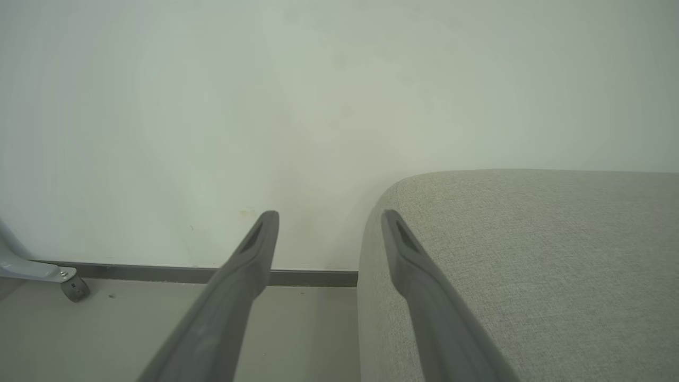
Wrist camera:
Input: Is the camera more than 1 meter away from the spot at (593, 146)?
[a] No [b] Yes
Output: [a]
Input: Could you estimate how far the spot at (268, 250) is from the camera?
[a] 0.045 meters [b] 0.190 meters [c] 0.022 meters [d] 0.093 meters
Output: [d]
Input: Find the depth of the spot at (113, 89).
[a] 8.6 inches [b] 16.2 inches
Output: [b]
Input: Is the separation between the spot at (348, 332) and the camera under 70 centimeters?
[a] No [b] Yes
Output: [b]
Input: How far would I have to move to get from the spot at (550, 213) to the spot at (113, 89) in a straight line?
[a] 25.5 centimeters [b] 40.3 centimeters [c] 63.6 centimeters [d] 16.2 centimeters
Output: [c]
